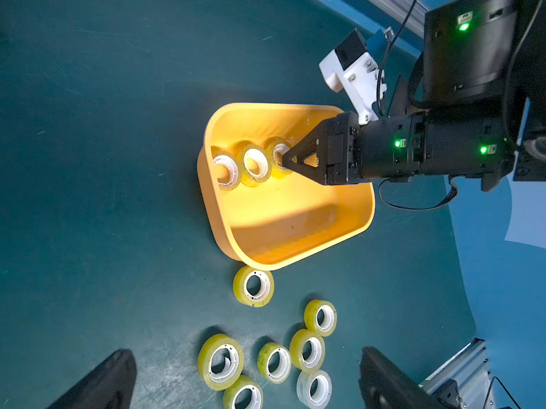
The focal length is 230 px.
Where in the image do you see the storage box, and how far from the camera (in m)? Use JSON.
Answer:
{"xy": [278, 227], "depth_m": 0.314}

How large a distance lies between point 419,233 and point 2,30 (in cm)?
68.5

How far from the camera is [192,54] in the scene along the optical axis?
0.284 m

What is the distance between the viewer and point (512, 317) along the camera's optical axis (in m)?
0.594

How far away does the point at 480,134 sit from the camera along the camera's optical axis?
19.3 centimetres

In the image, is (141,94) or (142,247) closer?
(142,247)

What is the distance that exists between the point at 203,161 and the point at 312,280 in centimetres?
22.5

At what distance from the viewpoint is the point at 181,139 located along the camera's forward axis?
25.7cm

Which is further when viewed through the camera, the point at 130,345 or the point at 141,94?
the point at 141,94

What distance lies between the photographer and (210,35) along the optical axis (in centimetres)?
30.4

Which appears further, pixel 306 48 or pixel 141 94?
pixel 306 48

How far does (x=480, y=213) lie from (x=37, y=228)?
839mm

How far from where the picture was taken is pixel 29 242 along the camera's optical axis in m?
0.167

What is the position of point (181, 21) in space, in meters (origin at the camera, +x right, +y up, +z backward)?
(-0.114, 0.210, -0.283)

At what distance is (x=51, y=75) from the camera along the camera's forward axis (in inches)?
7.68

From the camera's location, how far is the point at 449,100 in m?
0.184

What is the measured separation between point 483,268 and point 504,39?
64.2 centimetres

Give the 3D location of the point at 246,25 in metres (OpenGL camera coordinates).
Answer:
(-0.041, 0.241, -0.343)
